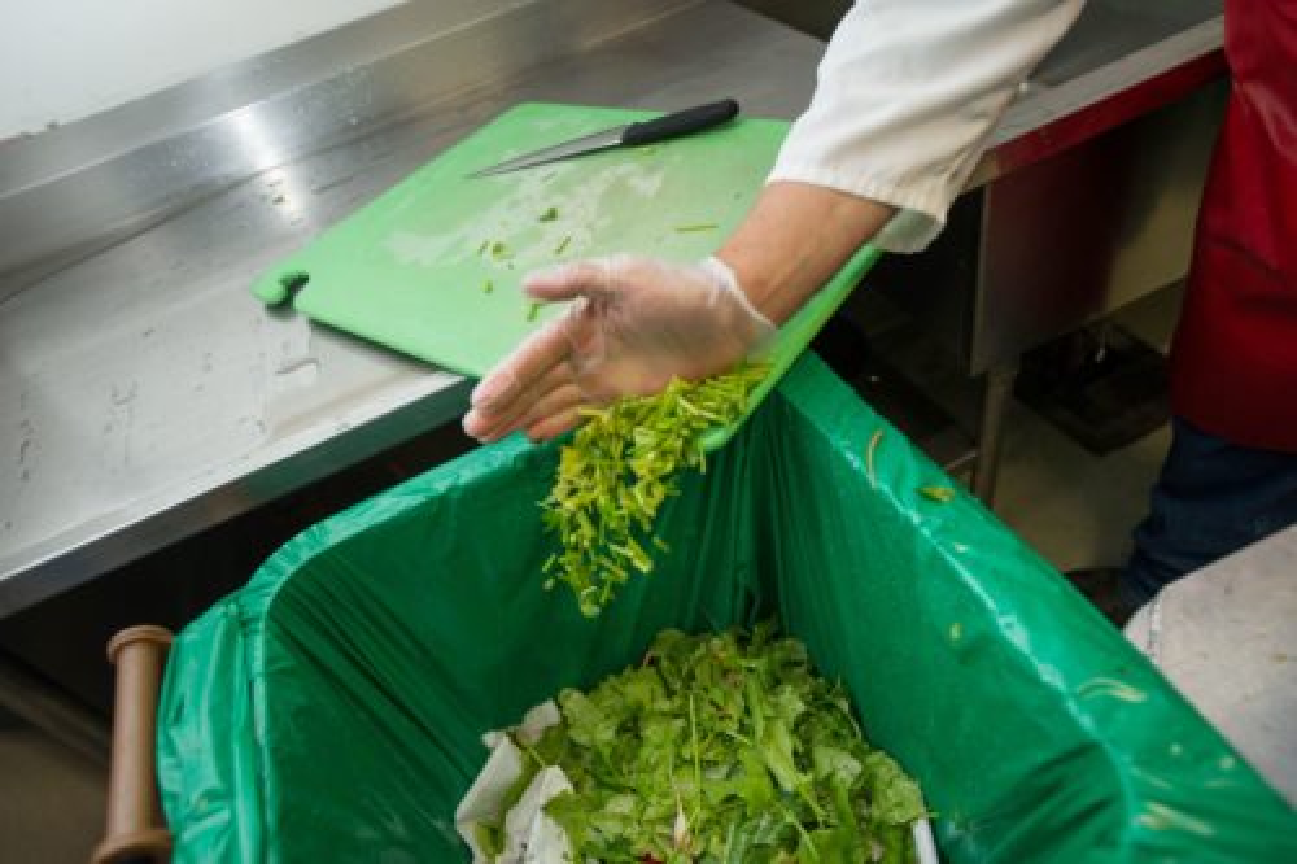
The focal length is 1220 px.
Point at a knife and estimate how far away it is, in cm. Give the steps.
Location: (626, 136)
Opposite edges: (470, 175), (737, 107)
Span in the image = sqrt((737 - 470)**2 + (175 - 107)**2) = 276 px
True span ~ 21.3 cm
Distance from the camera = focal length * true span / span in the image = 1220 * 21.3 / 276 = 94.2 cm
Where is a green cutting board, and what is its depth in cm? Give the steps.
Location: (533, 224)
Opposite edges: (252, 286), (870, 250)
Span in the image = sqrt((870 - 252)**2 + (286 - 250)**2) = 619 px
True span ~ 45.5 cm
Distance from the camera = focal length * true span / span in the image = 1220 * 45.5 / 619 = 89.7 cm
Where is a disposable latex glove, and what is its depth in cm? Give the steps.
Location: (616, 341)
Opposite edges: (465, 416), (740, 291)
Span in the image = sqrt((740 - 465)**2 + (416 - 291)**2) = 302 px
True span ~ 18.5 cm
Distance from the camera = focal length * true span / span in the image = 1220 * 18.5 / 302 = 74.7 cm
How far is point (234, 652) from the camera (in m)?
0.694
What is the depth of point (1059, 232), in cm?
97.4
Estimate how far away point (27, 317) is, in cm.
93.8
